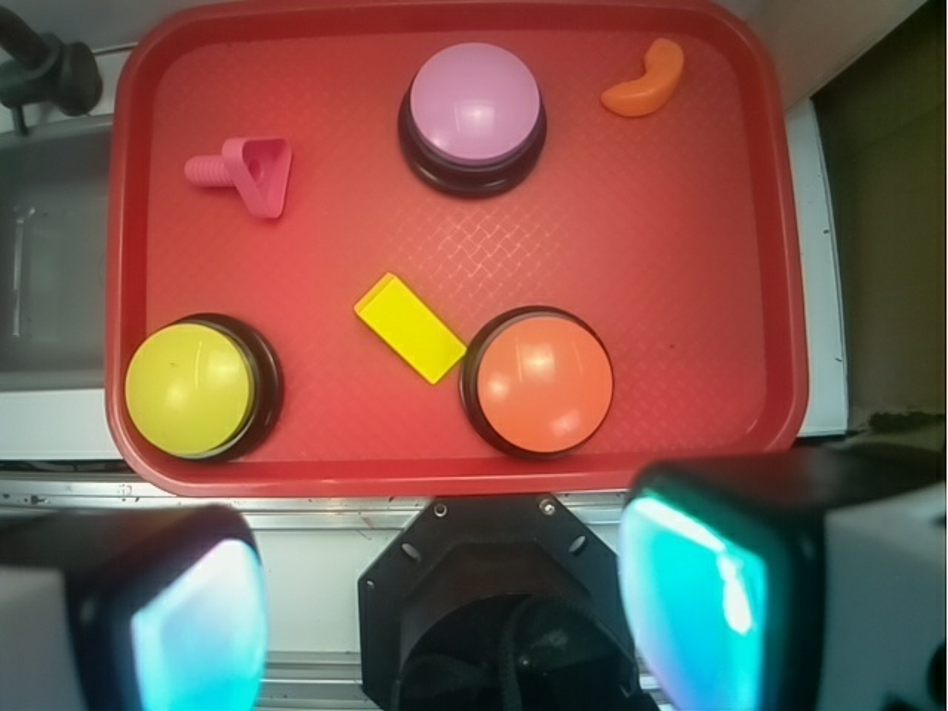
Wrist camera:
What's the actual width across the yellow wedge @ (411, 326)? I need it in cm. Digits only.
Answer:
3
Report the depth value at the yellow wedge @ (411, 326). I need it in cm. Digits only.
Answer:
29
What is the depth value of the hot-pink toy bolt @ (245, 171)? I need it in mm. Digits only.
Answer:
274
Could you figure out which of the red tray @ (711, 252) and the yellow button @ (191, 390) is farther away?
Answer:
red tray
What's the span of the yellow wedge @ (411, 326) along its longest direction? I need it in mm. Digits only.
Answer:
66
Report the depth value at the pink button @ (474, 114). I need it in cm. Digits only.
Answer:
27
